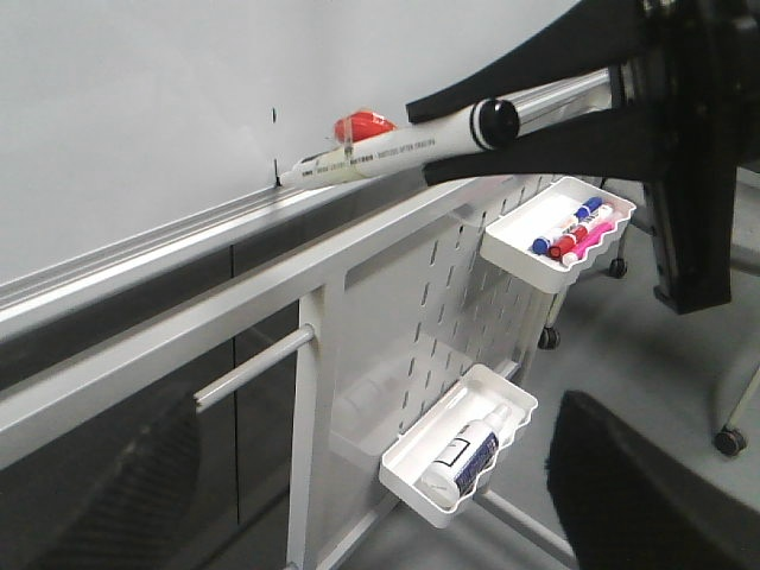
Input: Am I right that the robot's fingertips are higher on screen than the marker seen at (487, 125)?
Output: No.
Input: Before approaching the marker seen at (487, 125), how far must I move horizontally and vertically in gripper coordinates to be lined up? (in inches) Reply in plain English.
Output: In the gripper's own frame, pointing the fingers straight at the marker seen at (487, 125) calls for a shift of 1.4 in right and 1.9 in up.
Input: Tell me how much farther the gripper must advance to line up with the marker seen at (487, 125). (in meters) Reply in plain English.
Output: The along-axis distance from the fingertips to the marker seen at (487, 125) works out to 0.085 m.
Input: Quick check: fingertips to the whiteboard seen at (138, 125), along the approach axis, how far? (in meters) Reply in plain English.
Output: For the fingertips to be even with the whiteboard seen at (138, 125), the arm must advance 0.121 m.
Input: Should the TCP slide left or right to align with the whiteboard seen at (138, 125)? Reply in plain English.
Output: The whiteboard seen at (138, 125) is positioned to the gripper's left.
